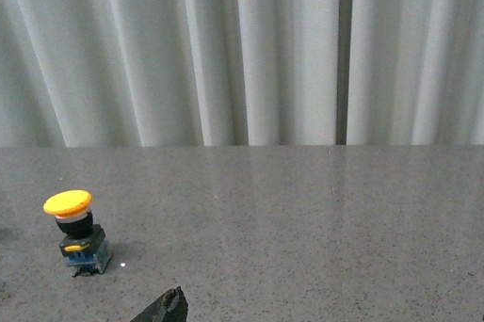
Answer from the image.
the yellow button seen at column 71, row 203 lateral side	left
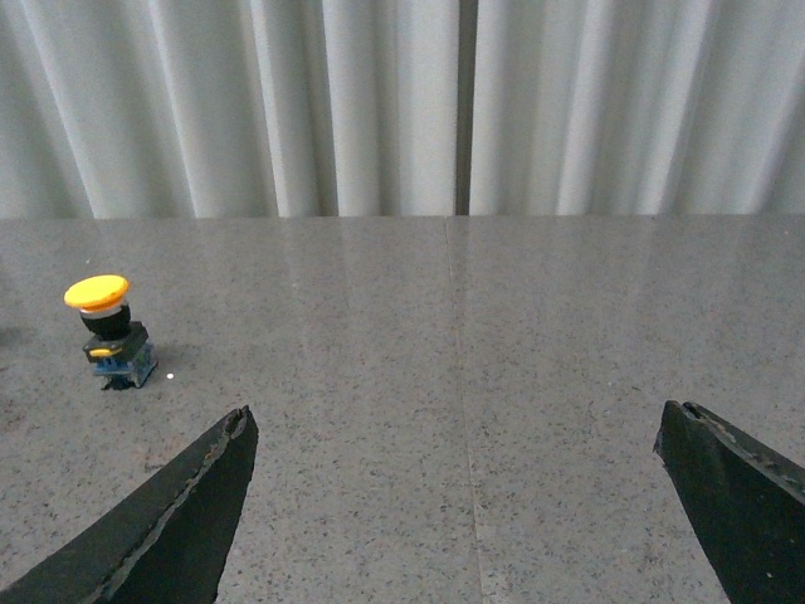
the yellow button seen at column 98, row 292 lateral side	left
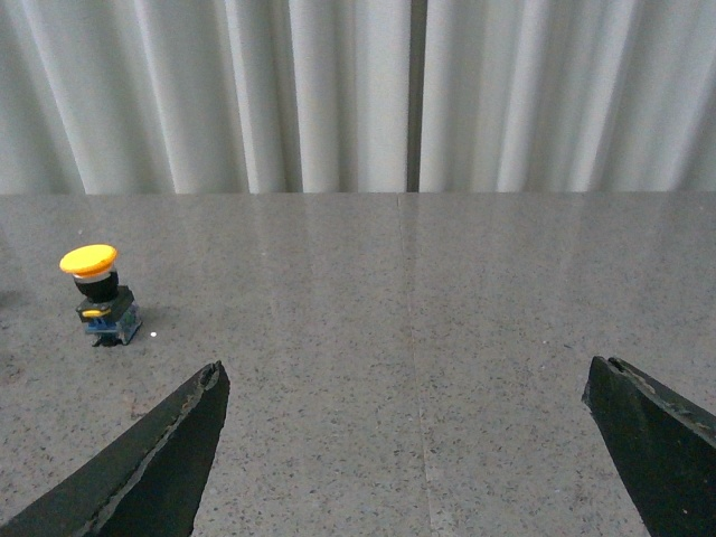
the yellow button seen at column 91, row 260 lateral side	left
